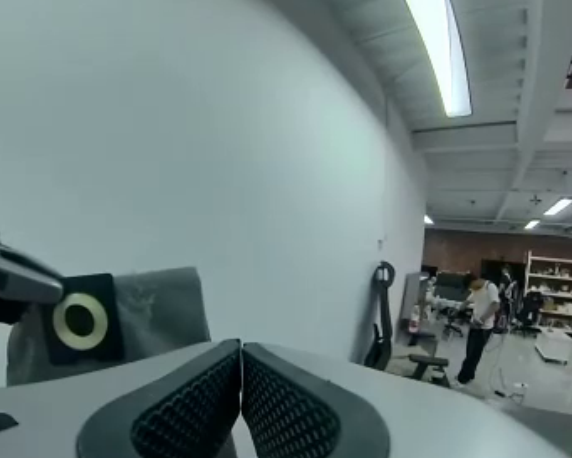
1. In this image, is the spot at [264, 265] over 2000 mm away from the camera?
nope
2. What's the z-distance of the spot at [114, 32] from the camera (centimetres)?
It's 43.5 cm away.
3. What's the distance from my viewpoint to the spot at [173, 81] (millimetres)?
The camera is 583 mm from the spot at [173, 81].
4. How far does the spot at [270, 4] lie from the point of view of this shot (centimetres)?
84.8 cm from the camera.
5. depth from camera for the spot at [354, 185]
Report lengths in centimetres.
147.0 cm from the camera.
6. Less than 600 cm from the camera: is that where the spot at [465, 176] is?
yep
